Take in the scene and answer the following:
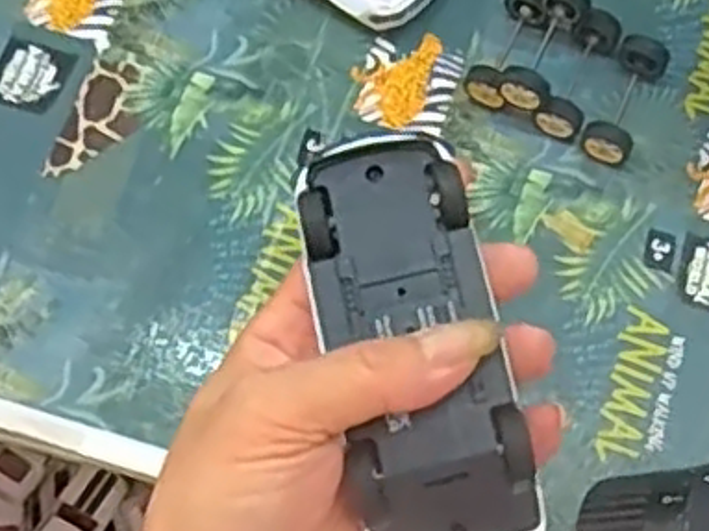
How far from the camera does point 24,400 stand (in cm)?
39.9

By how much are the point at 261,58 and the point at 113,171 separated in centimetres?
7.4

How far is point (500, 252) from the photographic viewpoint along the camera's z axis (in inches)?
12.48

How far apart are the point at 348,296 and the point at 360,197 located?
31mm

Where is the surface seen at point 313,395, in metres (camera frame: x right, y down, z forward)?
(-0.009, 0.034, 0.276)

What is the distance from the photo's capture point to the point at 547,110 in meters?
0.403

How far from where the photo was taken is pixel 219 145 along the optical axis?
0.426m

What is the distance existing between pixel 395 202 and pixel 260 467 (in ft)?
0.296

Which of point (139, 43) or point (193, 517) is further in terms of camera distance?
point (139, 43)

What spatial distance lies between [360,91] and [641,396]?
0.543ft

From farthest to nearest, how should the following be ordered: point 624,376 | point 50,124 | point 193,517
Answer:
point 50,124 → point 624,376 → point 193,517

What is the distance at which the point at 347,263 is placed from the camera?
0.312 m

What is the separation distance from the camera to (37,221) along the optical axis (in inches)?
16.54

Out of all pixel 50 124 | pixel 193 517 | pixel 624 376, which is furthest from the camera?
pixel 50 124

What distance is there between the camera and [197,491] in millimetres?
280

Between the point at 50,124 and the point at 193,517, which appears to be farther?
the point at 50,124

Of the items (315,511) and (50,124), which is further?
(50,124)

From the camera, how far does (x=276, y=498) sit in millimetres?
275

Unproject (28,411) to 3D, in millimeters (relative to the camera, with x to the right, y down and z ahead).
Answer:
(-115, 53, 398)

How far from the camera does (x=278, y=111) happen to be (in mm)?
428

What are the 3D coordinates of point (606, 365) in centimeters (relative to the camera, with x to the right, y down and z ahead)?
(9.5, 3.7, 38.1)
